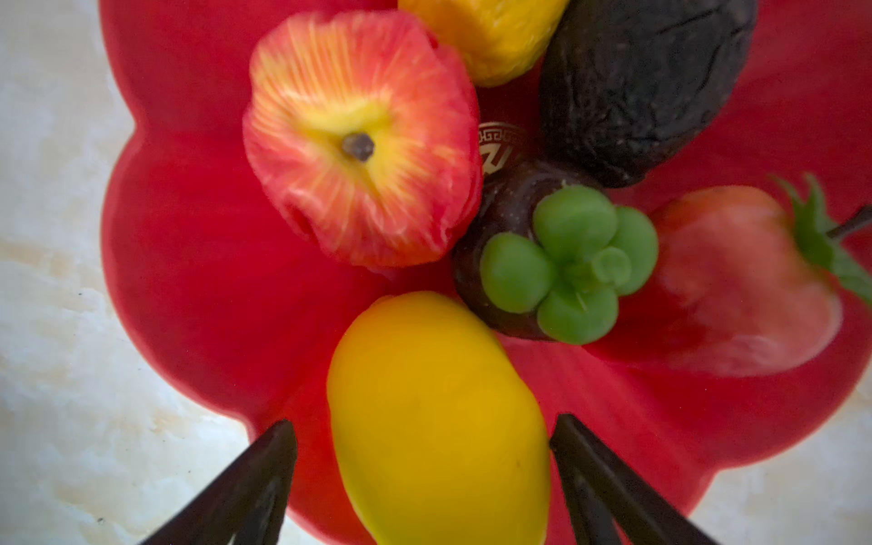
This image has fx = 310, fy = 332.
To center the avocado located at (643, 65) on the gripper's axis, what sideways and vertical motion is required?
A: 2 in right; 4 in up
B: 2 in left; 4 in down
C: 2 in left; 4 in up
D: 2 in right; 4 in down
A
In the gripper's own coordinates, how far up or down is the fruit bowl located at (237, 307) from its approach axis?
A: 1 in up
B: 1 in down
A
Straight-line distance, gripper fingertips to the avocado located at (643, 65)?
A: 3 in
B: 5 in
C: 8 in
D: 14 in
B
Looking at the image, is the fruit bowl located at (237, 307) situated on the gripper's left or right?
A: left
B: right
A
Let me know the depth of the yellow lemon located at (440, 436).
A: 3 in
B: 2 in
A
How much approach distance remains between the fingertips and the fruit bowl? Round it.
1 in
